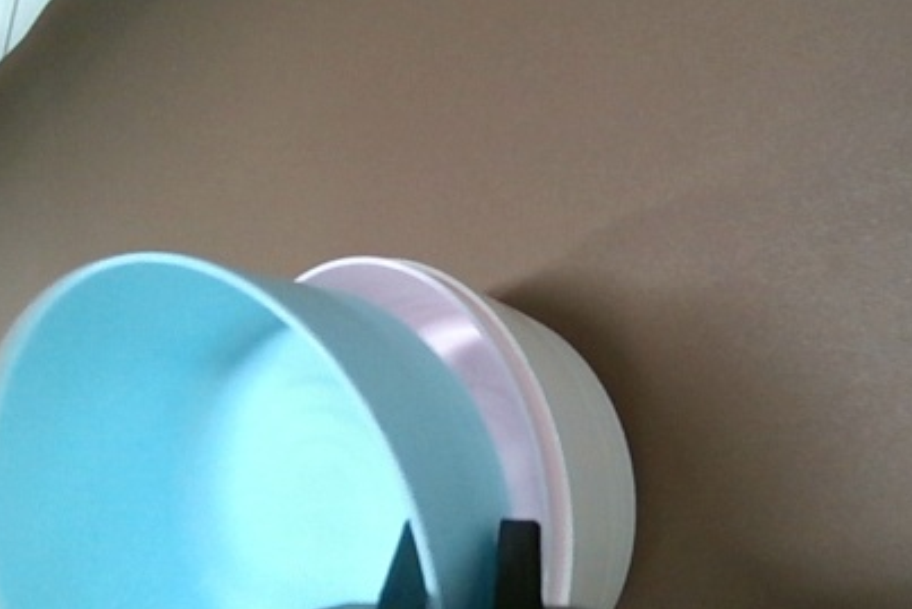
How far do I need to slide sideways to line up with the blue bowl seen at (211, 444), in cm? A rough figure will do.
left by 6

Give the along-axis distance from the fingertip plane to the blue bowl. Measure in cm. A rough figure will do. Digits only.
2

